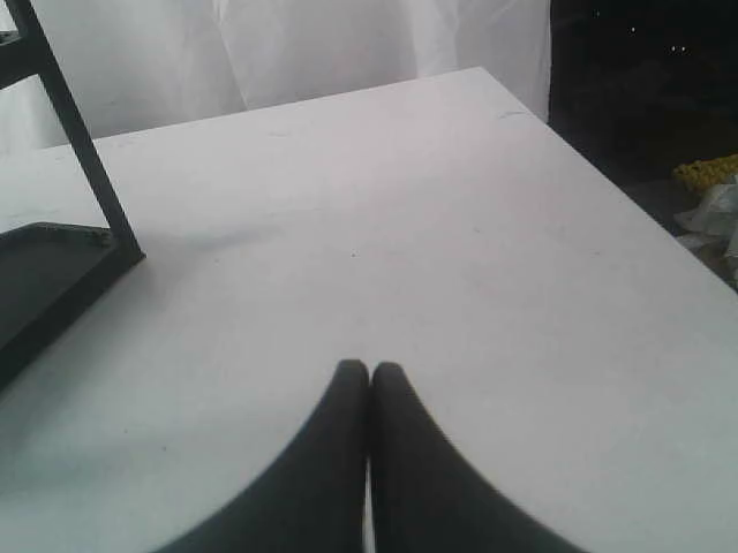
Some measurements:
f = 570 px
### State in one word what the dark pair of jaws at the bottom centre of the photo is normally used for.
Gripping

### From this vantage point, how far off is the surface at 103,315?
Roughly 0.444 m.

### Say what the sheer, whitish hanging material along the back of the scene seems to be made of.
It seems to be made of thin fabric or plastic sheeting.

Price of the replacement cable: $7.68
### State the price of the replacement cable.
The replacement cable costs $7.68.

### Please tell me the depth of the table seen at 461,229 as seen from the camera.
Somewhere near 0.469 m.

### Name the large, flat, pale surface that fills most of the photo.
a white table

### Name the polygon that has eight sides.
an octagon

